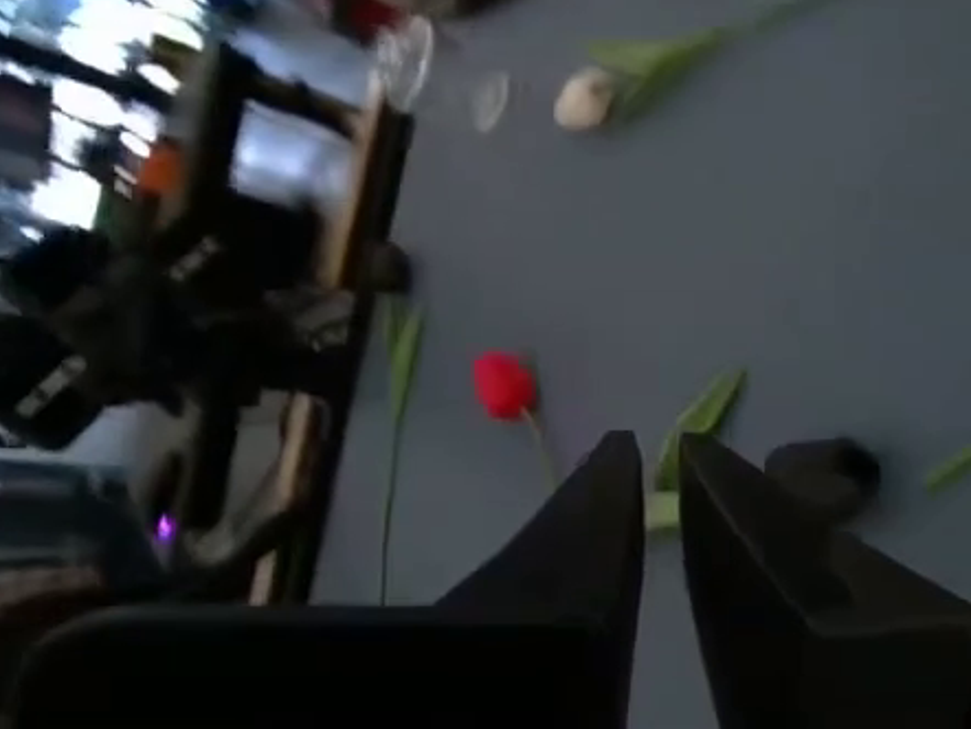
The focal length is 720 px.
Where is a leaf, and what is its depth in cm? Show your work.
Location: (708, 411)
Opposite edges: (655, 482), (736, 370)
Apparent size = sqrt((736 - 655)^2 + (482 - 370)^2) = 138 px
Actual size: about 6.9 cm
Depth = focal length * actual size / apparent size = 720 * 6.9 / 138 = 36.0 cm
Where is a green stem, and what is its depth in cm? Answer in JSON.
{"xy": [947, 473], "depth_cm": 25.2}
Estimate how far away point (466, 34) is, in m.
0.662
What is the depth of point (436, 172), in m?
0.655
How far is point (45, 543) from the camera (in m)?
4.440
